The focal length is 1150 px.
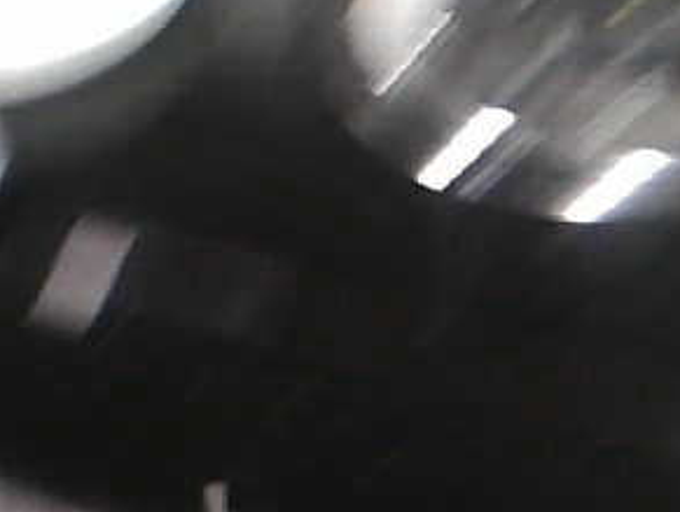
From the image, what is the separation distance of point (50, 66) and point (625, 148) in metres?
0.190

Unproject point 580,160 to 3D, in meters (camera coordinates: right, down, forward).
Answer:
(0.073, -0.029, 0.371)

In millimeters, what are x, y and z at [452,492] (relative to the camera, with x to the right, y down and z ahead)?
(27, 59, 291)

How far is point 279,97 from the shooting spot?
397 mm

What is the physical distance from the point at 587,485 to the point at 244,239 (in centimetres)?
12.1

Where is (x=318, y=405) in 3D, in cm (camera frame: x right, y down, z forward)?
(-0.6, 4.0, 30.6)

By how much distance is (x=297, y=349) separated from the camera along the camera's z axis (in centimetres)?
31.9

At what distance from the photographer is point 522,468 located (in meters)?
0.297

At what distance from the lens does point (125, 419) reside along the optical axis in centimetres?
29.9

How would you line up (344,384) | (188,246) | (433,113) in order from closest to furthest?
(344,384)
(188,246)
(433,113)

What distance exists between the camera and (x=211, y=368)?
1.026 feet

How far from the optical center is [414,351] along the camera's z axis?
1.055 ft

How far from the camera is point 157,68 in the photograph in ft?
1.325

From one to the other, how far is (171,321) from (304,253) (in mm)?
47

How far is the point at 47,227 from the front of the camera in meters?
0.345

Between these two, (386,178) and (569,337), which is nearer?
(569,337)

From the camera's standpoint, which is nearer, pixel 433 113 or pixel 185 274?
pixel 185 274

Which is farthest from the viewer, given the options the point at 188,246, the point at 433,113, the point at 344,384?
the point at 433,113

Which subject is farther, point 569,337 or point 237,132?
point 237,132

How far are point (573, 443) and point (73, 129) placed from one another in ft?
0.615

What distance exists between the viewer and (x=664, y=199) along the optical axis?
14.46 inches

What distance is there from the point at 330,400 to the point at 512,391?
4.8 centimetres

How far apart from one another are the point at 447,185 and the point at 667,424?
10.0 centimetres
